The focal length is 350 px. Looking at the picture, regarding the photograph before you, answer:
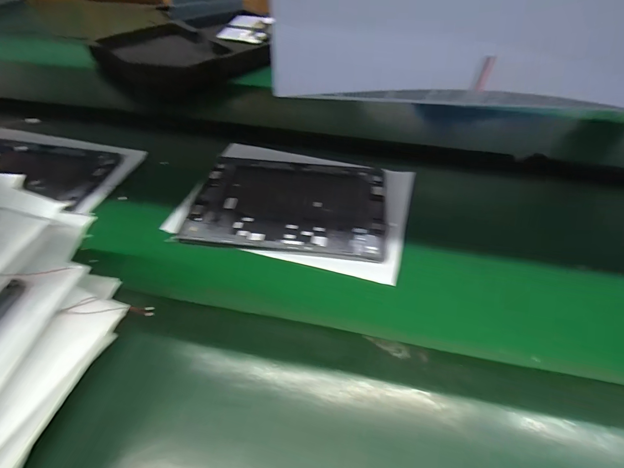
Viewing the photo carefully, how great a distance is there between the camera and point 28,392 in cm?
25.8

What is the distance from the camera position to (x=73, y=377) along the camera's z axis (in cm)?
28.1

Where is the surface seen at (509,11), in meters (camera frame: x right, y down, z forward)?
(0.275, -0.309, 0.481)

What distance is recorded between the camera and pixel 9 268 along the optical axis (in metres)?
0.235

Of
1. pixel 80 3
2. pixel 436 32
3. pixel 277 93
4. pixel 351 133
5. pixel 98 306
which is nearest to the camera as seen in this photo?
pixel 98 306

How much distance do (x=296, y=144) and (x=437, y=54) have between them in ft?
1.723

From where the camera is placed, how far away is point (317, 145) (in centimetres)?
102.5

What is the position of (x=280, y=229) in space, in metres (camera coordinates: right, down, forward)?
(-0.040, -0.005, 0.435)

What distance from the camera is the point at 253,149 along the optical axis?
57.8 cm

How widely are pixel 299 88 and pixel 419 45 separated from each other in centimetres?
19.8

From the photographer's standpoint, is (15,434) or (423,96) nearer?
(15,434)

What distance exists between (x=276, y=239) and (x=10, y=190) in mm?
248

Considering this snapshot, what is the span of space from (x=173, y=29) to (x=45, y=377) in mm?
804

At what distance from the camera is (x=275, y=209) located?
456 mm

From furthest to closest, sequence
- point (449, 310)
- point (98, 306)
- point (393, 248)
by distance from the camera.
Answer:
point (449, 310), point (393, 248), point (98, 306)

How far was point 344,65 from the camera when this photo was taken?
0.502m

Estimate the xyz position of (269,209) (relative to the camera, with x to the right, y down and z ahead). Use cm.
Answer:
(-5.6, -3.2, 45.7)

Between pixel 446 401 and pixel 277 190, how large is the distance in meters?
0.317

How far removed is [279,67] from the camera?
0.449m

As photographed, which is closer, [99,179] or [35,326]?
[35,326]

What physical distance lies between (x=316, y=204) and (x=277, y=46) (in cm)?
20.7

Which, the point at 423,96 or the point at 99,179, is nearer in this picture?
the point at 423,96

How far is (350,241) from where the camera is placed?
0.421 meters
